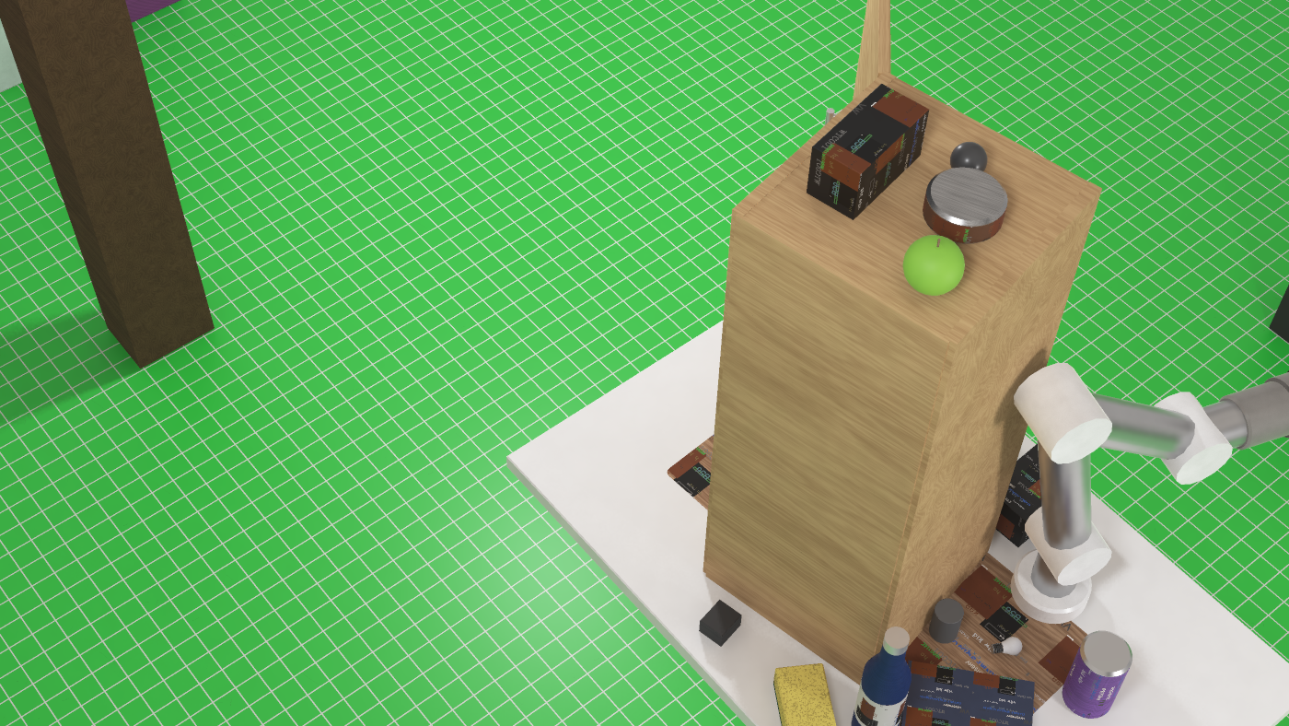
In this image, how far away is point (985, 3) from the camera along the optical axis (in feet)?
13.883

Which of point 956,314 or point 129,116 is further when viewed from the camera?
point 129,116

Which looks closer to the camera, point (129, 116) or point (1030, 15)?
point (129, 116)

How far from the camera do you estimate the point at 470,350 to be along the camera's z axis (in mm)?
3549

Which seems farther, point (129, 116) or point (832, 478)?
point (129, 116)

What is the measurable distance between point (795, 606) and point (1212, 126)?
214.7 centimetres

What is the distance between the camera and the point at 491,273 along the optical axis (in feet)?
12.063

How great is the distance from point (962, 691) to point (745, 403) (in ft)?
1.750

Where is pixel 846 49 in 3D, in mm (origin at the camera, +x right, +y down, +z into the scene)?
(469, -728, 4122)

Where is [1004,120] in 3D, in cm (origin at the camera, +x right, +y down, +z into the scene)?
(80.9, -54.4, 398.4)

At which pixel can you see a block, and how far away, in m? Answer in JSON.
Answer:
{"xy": [720, 623], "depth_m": 2.369}

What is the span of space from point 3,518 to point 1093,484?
2041 mm

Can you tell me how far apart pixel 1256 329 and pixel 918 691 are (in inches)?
64.86

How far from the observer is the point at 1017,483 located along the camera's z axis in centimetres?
247.2

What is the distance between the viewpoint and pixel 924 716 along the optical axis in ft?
7.547

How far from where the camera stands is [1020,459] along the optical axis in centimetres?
249.8

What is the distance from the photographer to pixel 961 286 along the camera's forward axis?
1822 mm

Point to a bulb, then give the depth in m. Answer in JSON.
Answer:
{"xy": [1007, 647], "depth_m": 2.364}

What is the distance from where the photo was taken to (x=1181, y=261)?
12.237 ft
